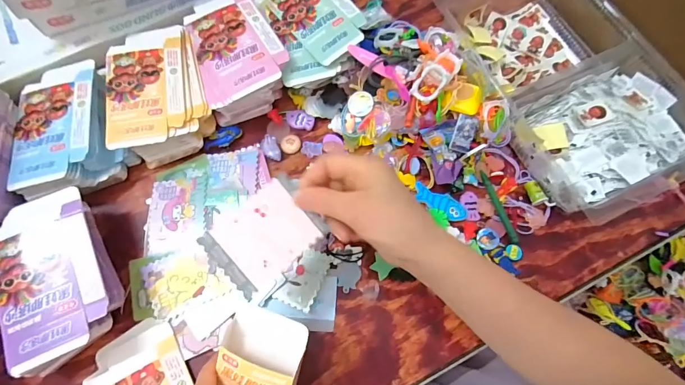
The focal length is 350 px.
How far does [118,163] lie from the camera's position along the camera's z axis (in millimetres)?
391

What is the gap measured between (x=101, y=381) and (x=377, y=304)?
0.899 feet

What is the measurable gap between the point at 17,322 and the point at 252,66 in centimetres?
32.3

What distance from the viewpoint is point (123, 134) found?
37.8 centimetres

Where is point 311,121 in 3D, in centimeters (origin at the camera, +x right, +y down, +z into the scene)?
(-3.8, -8.8, 43.4)

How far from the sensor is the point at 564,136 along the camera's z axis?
1.287 feet

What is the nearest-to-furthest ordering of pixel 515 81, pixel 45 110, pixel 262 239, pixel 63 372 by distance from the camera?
pixel 262 239 < pixel 63 372 < pixel 45 110 < pixel 515 81

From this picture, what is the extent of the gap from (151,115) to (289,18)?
7.77 inches

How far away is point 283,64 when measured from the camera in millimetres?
398

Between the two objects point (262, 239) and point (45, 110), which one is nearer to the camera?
point (262, 239)

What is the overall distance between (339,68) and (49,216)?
333 millimetres

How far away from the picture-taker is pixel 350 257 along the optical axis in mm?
379

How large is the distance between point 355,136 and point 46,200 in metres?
0.32

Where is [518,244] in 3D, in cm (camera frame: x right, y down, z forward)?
(19.4, 5.8, 38.7)

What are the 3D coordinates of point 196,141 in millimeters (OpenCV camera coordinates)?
(-169, -59, 407)

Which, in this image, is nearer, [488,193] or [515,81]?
[488,193]

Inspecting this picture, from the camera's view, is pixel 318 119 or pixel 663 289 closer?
pixel 318 119

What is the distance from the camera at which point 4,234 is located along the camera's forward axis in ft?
1.07

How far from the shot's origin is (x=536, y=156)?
1.284ft

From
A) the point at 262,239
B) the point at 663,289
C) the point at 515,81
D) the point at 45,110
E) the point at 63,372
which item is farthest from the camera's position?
the point at 663,289

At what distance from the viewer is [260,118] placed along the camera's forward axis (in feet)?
1.44

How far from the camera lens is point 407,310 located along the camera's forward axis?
1.209 ft

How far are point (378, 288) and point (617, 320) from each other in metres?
0.45
